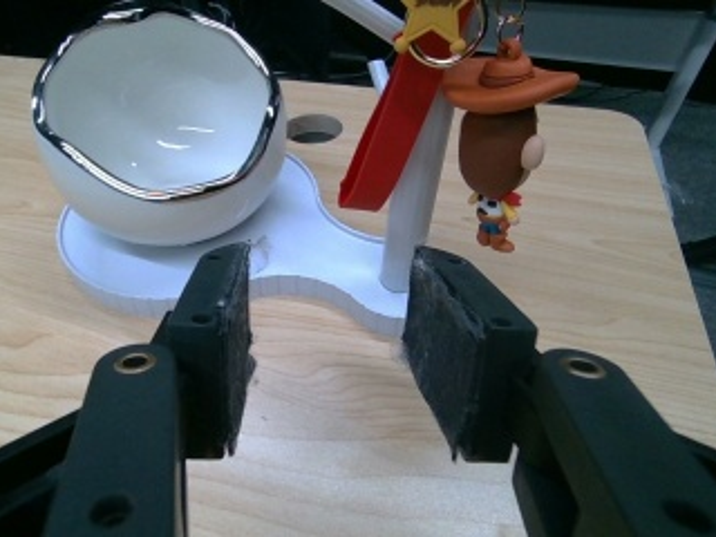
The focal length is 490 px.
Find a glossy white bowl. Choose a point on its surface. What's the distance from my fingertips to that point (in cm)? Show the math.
Where the fingertips would meet: pixel (328, 305), depth ≈ 11.2 cm
Glossy white bowl: pixel (159, 121), depth ≈ 31.2 cm
Ahead = object depth - fingertip depth = 31.2 - 11.2 = 20.0 cm
Right of the fingertips ≈ -9.2 cm
Down from the fingertips ≈ -10.3 cm
Straight-line distance = sqrt(ahead^2 + right^2 + down^2) = sqrt(20.0^2 + (-9.2)^2 + (-10.3)^2) = 24.3 cm
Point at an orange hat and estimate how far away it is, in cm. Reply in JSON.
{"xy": [493, 83], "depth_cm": 15.2}
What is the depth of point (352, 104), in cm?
43.0
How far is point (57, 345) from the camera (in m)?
0.258
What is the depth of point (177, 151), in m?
0.308
